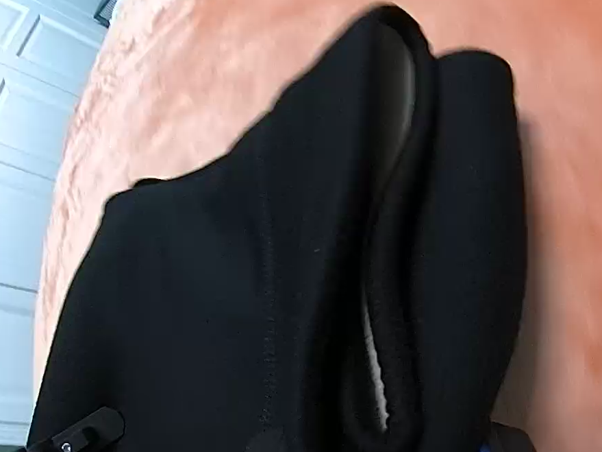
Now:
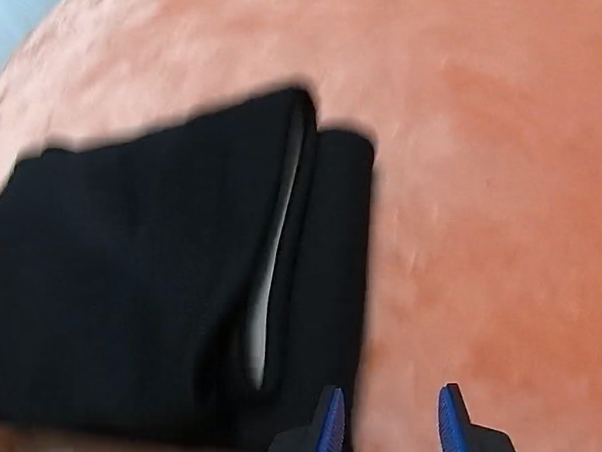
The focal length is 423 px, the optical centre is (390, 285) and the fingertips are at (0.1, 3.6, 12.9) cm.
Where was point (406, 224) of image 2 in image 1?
[587, 180]
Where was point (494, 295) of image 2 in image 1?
out of view
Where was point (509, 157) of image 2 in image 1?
out of view
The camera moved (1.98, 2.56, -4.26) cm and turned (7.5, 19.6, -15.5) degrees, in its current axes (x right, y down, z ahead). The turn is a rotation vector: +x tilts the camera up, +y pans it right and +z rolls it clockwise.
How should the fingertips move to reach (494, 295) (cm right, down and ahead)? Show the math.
Same point in image 1: out of view, so can't triangulate
Depth by eye ≈ 19.2 cm
Right of the camera ≈ 4.9 cm
Down from the camera ≈ 0.5 cm
From the fingertips = (right, down, depth) − fingertips = (4.9, 0.5, 19.2) − (0.1, 3.6, 12.9) = (4.8, -3.1, 6.3) cm
If I closed now, would that point be between the fingertips? no
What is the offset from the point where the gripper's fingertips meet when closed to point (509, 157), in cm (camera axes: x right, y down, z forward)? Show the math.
Same point in image 1: out of view, so can't triangulate
Depth by eye ≈ 22.6 cm
Right of the camera ≈ 6.8 cm
Down from the camera ≈ -7.3 cm
From the fingertips = (right, down, depth) − fingertips = (6.8, -7.3, 22.6) − (0.1, 3.6, 12.9) = (6.7, -10.9, 9.7) cm
If I closed now, would that point be between the fingertips? no
